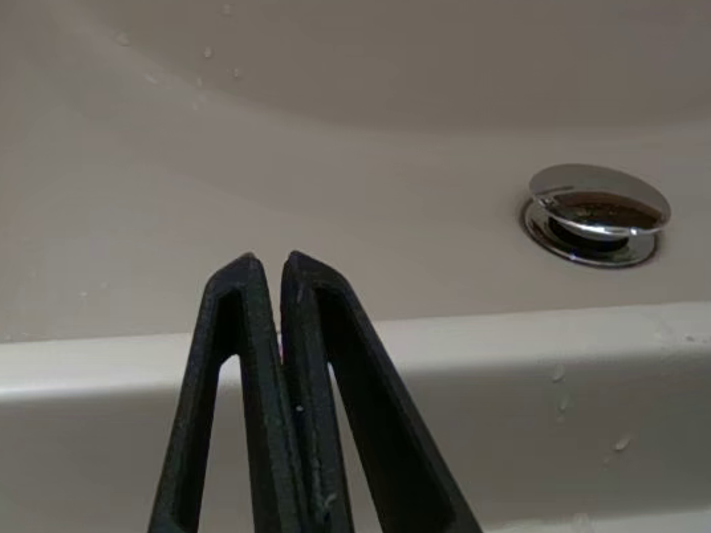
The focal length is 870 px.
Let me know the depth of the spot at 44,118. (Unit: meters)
0.349 meters
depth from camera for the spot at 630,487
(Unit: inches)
8.5 inches
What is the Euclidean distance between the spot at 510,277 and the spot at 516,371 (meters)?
0.249 meters
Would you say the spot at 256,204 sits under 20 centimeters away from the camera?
nope
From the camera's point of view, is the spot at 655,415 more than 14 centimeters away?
yep
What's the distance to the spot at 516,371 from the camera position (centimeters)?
18.4 centimeters
